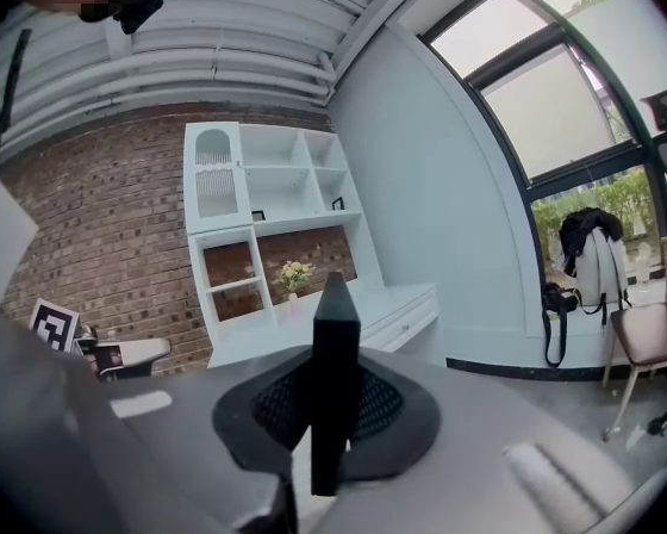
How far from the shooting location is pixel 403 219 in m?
1.182

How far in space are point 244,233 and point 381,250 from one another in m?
1.023

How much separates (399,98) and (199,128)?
127.5cm

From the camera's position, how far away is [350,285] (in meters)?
1.251

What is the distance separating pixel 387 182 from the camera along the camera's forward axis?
3.936ft

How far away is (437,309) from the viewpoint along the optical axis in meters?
0.813

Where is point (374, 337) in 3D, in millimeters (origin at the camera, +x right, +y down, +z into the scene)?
(140, 243, 589)

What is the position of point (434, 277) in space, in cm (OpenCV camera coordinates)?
(66.0, 7.3, 109.4)

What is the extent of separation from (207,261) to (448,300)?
1482mm

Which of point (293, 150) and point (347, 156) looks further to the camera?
point (347, 156)

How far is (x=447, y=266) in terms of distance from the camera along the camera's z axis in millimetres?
1003

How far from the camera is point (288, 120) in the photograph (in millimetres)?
1280

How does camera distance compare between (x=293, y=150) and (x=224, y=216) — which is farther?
(x=293, y=150)

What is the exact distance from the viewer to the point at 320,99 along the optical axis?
4.179 feet

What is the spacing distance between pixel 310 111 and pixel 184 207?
149.5cm

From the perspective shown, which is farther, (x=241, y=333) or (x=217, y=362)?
(x=241, y=333)

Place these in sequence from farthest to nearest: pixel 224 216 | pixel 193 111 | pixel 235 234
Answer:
pixel 193 111, pixel 235 234, pixel 224 216

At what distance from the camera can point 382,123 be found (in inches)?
42.18

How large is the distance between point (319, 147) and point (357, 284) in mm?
1053

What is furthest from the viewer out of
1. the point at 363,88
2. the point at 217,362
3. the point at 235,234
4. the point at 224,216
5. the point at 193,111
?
the point at 363,88

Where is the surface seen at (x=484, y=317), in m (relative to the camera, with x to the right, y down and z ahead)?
(0.881, 0.311, 0.864)

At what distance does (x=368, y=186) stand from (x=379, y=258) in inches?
23.36

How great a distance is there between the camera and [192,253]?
632 mm
